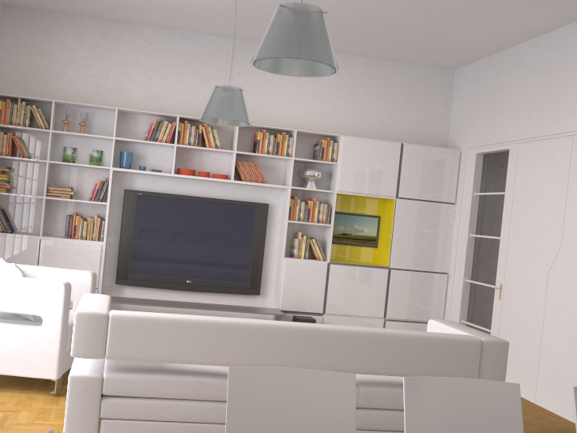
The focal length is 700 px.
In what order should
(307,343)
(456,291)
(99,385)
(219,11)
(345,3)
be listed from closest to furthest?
1. (99,385)
2. (307,343)
3. (345,3)
4. (219,11)
5. (456,291)

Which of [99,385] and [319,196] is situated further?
[319,196]

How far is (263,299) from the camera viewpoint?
8.23 metres

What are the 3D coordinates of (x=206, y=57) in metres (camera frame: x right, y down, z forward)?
(-0.95, -1.84, 8.10)

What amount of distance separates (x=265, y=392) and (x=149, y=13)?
19.2ft

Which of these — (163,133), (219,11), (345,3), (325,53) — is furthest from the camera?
(163,133)

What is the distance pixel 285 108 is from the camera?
8.32 m

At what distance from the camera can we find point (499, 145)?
7.58 m

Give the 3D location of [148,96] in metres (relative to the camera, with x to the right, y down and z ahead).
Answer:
(-1.60, -1.38, 7.95)

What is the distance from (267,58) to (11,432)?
272 cm

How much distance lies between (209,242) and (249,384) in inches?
219

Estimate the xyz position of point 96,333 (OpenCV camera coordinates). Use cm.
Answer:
(-106, 64, 381)

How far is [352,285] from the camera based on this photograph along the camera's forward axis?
8.15 meters

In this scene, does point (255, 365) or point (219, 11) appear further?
point (219, 11)

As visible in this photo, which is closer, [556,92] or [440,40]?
[556,92]

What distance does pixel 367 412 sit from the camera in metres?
4.19

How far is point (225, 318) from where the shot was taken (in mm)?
4031

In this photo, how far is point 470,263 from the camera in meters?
8.08

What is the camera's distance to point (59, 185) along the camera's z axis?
25.1 ft

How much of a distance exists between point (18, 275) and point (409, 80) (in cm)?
538

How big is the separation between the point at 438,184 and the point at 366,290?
151cm

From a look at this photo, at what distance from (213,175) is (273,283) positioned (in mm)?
1466

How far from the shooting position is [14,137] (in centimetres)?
731
